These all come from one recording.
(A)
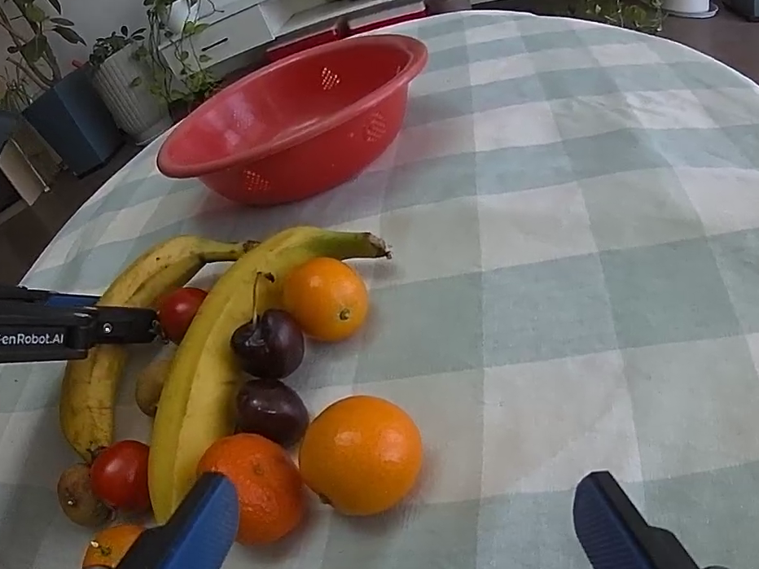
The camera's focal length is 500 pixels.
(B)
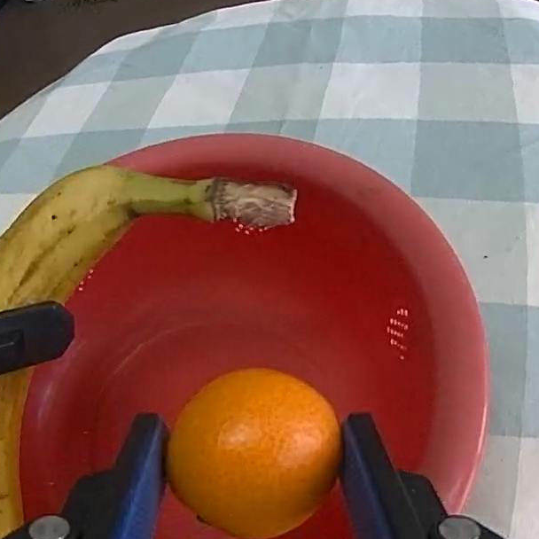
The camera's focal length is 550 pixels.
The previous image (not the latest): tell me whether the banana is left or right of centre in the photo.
left
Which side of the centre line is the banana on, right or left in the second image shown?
left
